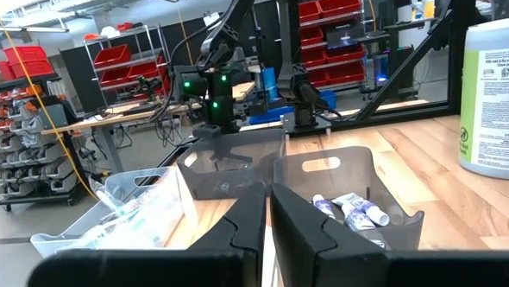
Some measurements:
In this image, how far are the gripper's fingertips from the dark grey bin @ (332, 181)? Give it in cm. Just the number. 35.4
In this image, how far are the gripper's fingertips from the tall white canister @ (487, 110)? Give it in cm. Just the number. 43.6
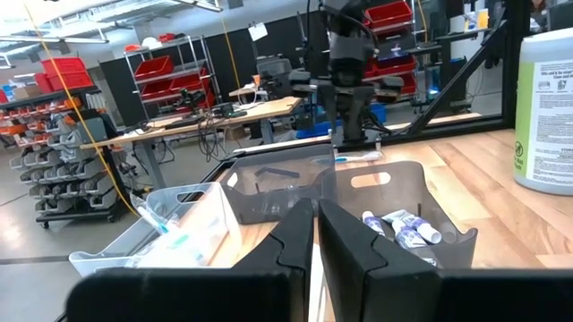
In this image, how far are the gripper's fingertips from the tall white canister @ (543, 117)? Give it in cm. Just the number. 43.5
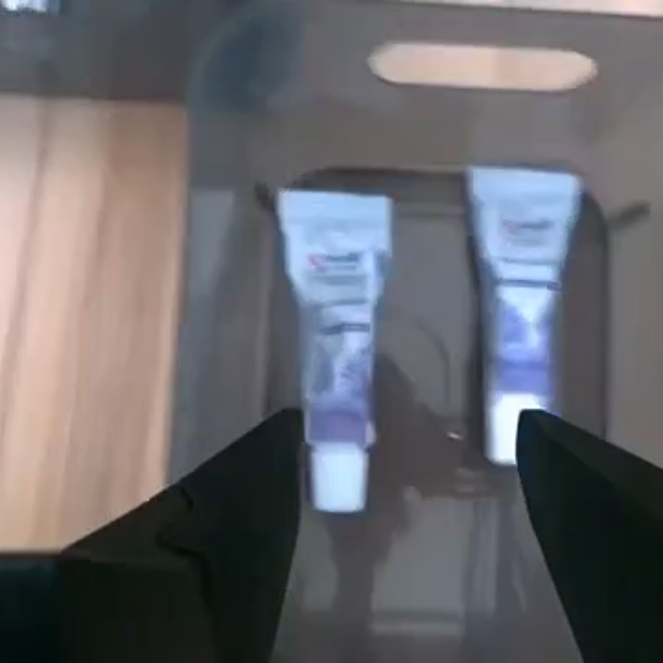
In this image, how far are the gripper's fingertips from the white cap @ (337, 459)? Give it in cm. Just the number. 7.2
